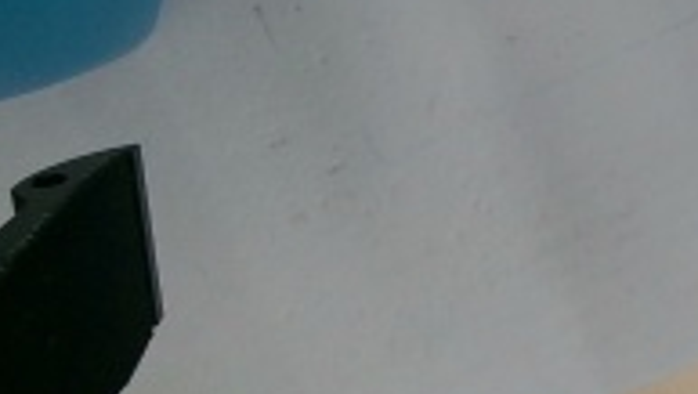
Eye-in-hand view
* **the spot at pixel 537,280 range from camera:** 281 mm
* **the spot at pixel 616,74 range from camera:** 252 mm
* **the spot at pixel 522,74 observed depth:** 254 mm
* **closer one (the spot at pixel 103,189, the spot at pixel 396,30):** The spot at pixel 103,189
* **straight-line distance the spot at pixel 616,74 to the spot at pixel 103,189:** 201 mm
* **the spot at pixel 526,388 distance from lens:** 298 mm
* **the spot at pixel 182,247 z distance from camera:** 285 mm
